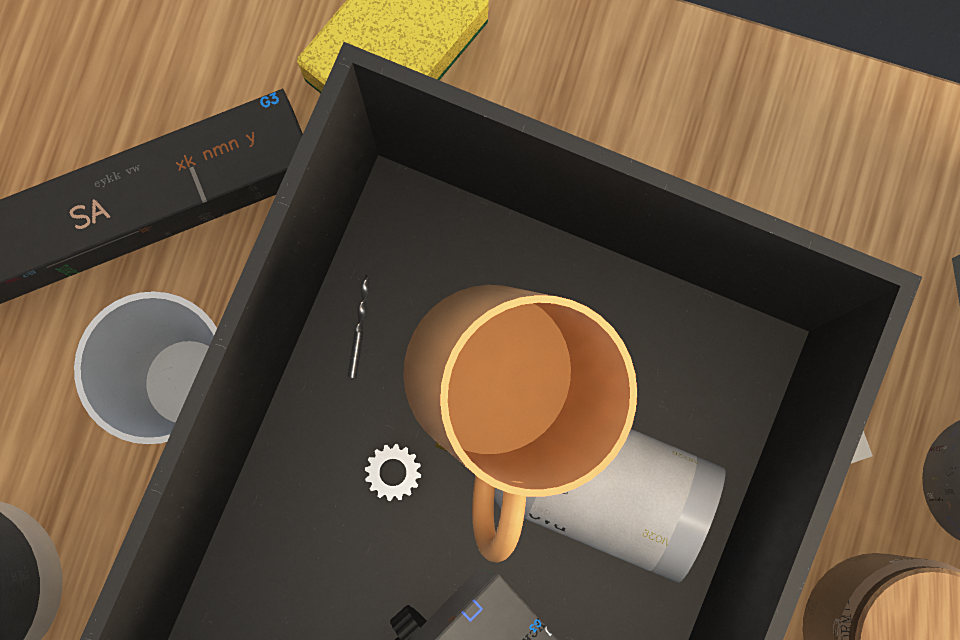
### what's the real distance the cup at x=141, y=364 to the surface at x=313, y=93
Give it in cm.
17.1

### What's the distance from my viewpoint to the surface at x=313, y=93, in cm?
78.9

### please estimate depth for the cup at x=141, y=364
Give it in cm.
75.4

### Depth estimate for the mug at x=519, y=397, please. Give it in cm.
69.5

### Would you say the gear at x=379, y=464 lies more than 51 centimeters from where the camera is?
Yes.

### So how far away from us is the surface at x=78, y=610 in this picture, in cm?
75.6

